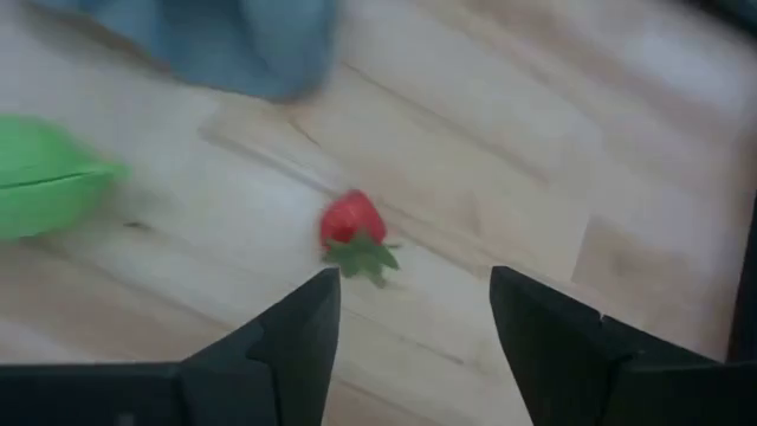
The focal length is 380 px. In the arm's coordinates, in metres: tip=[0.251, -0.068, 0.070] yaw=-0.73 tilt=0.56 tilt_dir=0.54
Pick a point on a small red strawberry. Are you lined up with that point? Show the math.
Small red strawberry: at (353, 221)
Spot straight below the gripper: (368, 281)
Error right in the picture ≈ -0.010 m
Error up in the picture ≈ 0.027 m
Picture right, in the arm's axes = (cos(yaw), sin(yaw)) = (cos(-0.73), sin(-0.73)) = (0.745, -0.667)
Picture up, in the arm's axes = (-sin(yaw), cos(yaw)) = (0.667, 0.745)
Move = error right · picture right + error up · picture up = -0.010 · (0.745, -0.667) + 0.027 · (0.667, 0.745) = (0.011, 0.027) m
Goal = tip + move = (0.251, -0.068) + (0.011, 0.027) = (0.262, -0.041) m
Length of the move = √(0.011² + 0.027²) = 0.029 m
Lined up (within 0.02 m)? 0.029 ≥ 0.02, so no
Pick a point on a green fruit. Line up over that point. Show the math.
Green fruit: at (41, 182)
Spot straight below the gripper: (368, 281)
Error right in the picture ≈ -0.129 m
Error up in the picture ≈ 0.035 m
Picture right, in the arm's axes = (cos(yaw), sin(yaw)) = (cos(-0.73), sin(-0.73)) = (0.745, -0.667)
Picture up, in the arm's axes = (-sin(yaw), cos(yaw)) = (0.667, 0.745)
Move = error right · picture right + error up · picture up = -0.129 · (0.745, -0.667) + 0.035 · (0.667, 0.745) = (-0.073, 0.112) m
Goal = tip + move = (0.251, -0.068) + (-0.073, 0.112) = (0.178, 0.044) m
Length of the move = √((-0.073)² + 0.112²) = 0.134 m
Lined up already (within 0.02 m)? 0.134 ≥ 0.02, so no
